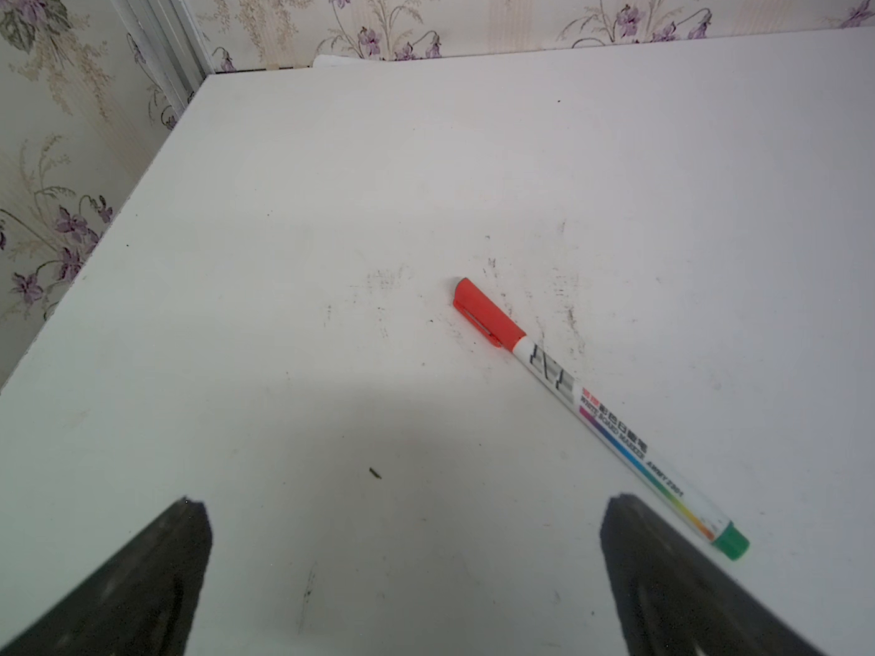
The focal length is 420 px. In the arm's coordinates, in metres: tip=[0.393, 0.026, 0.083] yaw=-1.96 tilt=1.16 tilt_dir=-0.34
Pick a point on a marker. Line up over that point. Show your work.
Marker: pixel (592, 412)
Going straight down, the gripper lands at: (432, 567)
Error right in the image ≈ 0.069 m
Error up in the image ≈ 0.049 m
Image right, in the arm's axes = (cos(yaw), sin(yaw)) = (cos(-1.96), sin(-1.96)) = (-0.379, -0.925)
Image up, in the arm's axes = (-sin(yaw), cos(yaw)) = (0.925, -0.379)
Move = error right × image right + error up × image up = 0.069 × (-0.379, -0.925) + 0.049 × (0.925, -0.379) = (0.019, -0.082) m
Target = tip + move = (0.393, 0.026) + (0.019, -0.082) = (0.412, -0.056) m
Distance to move = √(0.019² + (-0.082)²) = 0.084 m
Lined up before the move (within 0.02 m)? 0.084 ≥ 0.02, so no
